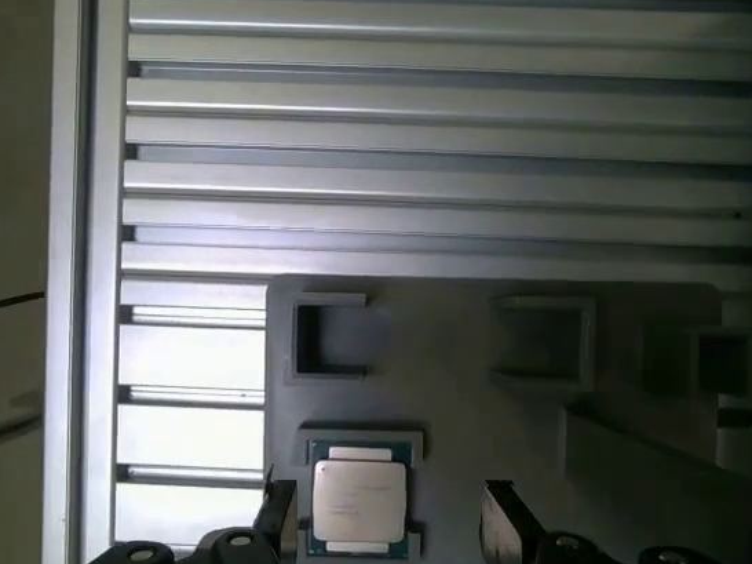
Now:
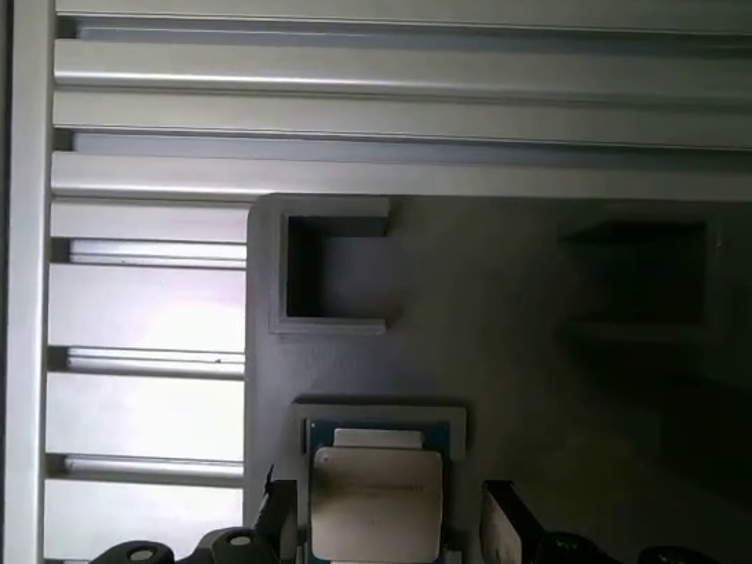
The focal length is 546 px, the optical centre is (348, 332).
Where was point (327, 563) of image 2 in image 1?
[324, 542]
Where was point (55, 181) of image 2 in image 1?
[124, 263]
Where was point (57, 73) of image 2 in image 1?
[125, 184]
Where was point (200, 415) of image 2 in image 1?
[230, 436]
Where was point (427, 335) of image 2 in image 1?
[396, 379]
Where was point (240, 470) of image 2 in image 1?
[260, 476]
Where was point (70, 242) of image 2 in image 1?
[133, 307]
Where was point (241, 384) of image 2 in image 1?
[261, 413]
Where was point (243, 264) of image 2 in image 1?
[262, 323]
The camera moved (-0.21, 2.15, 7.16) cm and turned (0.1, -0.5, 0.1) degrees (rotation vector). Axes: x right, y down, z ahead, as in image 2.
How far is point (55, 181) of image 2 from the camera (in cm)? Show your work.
Same point in image 1: (124, 263)
Lens distortion: small
Without the rotation = (124, 263) rotated by (-0.1, 0.5, -0.1) degrees = (129, 265)
Shift in y = 265 - 181 = 84 px
Pixels from centre = 265 - 332 = -67 px
Depth = (focal length * move down - pixels from centre * move ahead) / shift = (546 * 2.15 - (-67) * 7.16) / 84 = (1173.9 - (-479.72)) / 84 = 1653.62 / 84 = 19.7 cm
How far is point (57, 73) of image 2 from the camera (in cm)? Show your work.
Same point in image 1: (125, 184)
Lens distortion: small
Without the rotation = (125, 184) rotated by (-0.1, 0.5, -0.1) degrees = (130, 186)
Shift in y = 186 - 73 = 113 px
Pixels from centre = 186 - 332 = -146 px
Depth = (focal length * move down - pixels from centre * move ahead) / shift = (546 * 2.15 - (-146) * 7.16) / 113 = (1173.9 - (-1045.36)) / 113 = 2219.26 / 113 = 19.6 cm
